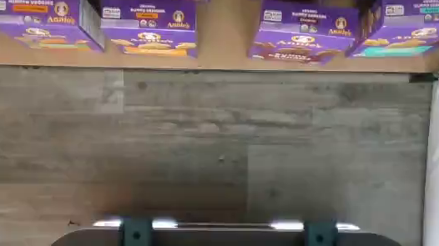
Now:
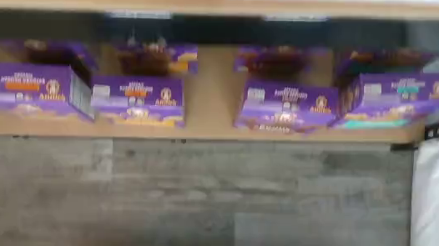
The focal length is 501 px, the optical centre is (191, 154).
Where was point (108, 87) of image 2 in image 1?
[118, 10]
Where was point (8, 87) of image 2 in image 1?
[16, 9]
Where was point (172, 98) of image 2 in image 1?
[185, 21]
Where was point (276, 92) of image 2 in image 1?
[294, 14]
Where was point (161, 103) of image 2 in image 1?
[174, 26]
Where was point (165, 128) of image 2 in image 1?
[177, 57]
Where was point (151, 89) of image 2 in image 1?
[163, 11]
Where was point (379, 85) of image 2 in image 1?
[401, 6]
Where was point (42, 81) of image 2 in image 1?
[51, 2]
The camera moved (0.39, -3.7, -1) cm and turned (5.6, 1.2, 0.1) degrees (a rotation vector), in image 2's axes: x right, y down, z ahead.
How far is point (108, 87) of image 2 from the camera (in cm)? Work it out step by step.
Match in image 1: (118, 10)
Lens distortion: small
Corrected for the turn = (118, 10) rotated by (-5.6, -1.2, -0.1) degrees = (109, 61)
Parallax in y = 61 - 87 = -26 px
Pixels from centre = 61 - 154 = -93 px
Depth = (focal length * move down - pixels from centre * move ahead) / parallax = (501 * (-3.7) - (-93) * (-1)) / (-26) = (-1853.7 - 93) / (-26) = -1946.7 / (-26) = 74.9 cm
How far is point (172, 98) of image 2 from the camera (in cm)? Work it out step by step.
Match in image 1: (185, 21)
Lens distortion: small
Corrected for the turn = (185, 21) rotated by (-5.6, -1.2, -0.1) degrees = (175, 72)
Parallax in y = 72 - 98 = -26 px
Pixels from centre = 72 - 154 = -82 px
Depth = (focal length * move down - pixels from centre * move ahead) / parallax = (501 * (-3.7) - (-82) * (-1)) / (-26) = (-1853.7 - 82) / (-26) = -1935.7 / (-26) = 74.5 cm
